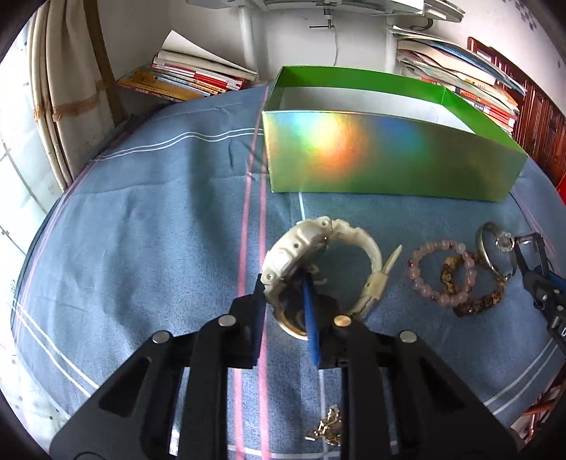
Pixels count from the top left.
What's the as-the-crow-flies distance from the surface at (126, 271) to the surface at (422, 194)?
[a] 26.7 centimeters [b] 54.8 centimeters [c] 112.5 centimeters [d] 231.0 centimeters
a
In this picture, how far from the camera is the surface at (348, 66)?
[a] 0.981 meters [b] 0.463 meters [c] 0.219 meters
b
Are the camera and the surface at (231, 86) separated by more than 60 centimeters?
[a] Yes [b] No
b
